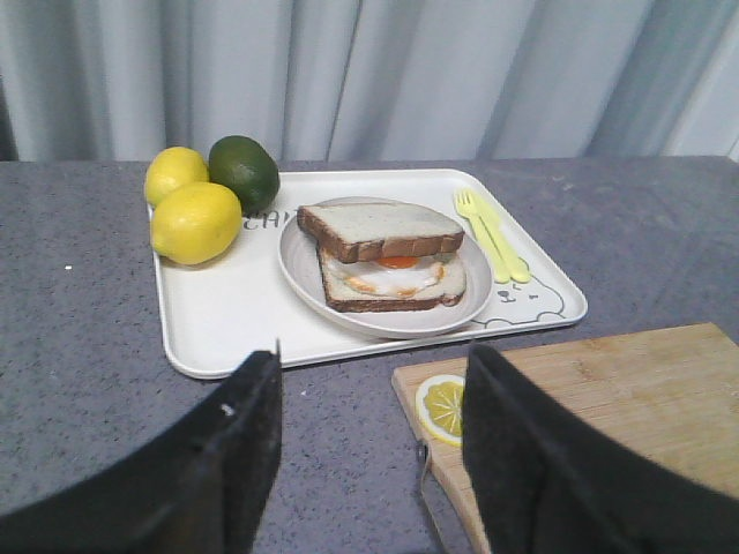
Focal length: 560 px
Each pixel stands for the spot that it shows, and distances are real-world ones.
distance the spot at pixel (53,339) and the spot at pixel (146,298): 2.8 inches
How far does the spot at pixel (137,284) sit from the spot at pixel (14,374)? 4.5 inches
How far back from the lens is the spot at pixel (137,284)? 18.5 inches
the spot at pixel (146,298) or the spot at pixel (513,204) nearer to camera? the spot at pixel (146,298)
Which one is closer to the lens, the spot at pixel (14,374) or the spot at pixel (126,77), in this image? the spot at pixel (14,374)
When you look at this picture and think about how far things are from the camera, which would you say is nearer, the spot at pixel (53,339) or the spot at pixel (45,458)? the spot at pixel (45,458)
